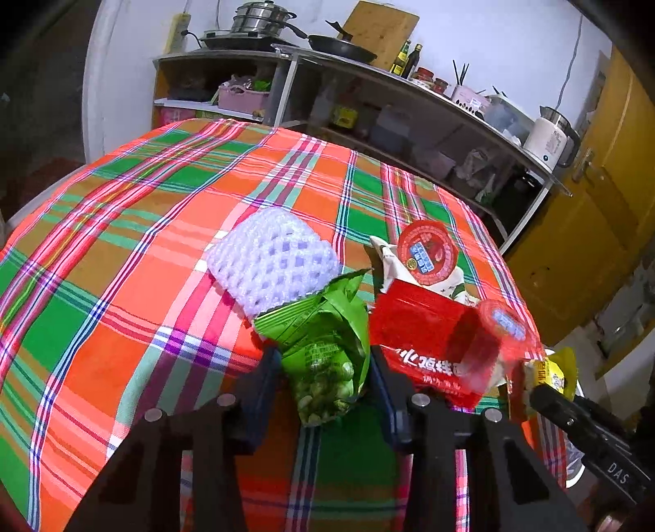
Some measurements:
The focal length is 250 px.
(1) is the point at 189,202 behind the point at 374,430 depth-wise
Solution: yes
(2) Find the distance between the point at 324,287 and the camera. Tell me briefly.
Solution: About 11.0 centimeters from the camera.
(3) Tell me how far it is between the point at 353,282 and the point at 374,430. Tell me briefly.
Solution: Looks like 7.8 centimeters.
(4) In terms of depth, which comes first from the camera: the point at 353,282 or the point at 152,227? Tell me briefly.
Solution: The closer one is the point at 353,282.
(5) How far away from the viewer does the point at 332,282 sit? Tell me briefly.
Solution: 11.1 centimeters or so.
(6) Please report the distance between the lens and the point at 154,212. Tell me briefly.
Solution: 16.6 centimeters or so.
